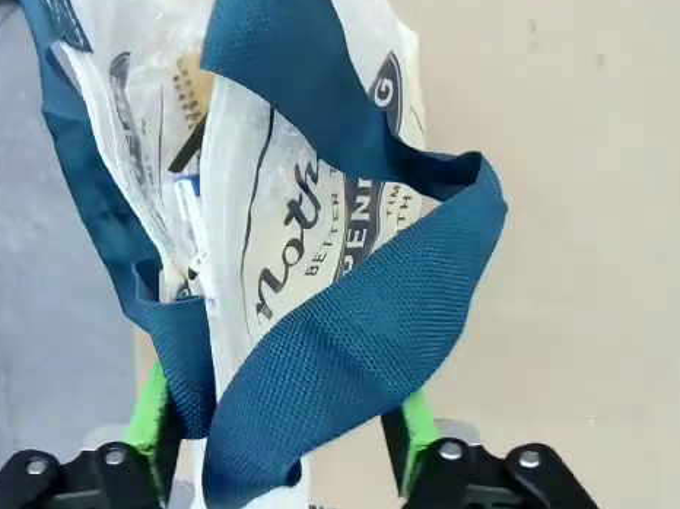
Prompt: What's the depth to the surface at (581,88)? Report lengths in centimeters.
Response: Close to 36.2 centimeters.

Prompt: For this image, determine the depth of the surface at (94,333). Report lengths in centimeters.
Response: It's 140.5 centimeters away.

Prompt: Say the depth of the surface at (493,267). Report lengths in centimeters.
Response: 39.8 centimeters or so.

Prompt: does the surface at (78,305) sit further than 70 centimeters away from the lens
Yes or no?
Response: yes

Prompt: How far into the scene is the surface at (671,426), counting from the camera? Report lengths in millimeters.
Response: Approximately 406 millimeters.

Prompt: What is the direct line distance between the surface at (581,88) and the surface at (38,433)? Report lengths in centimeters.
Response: Looks like 182.8 centimeters.

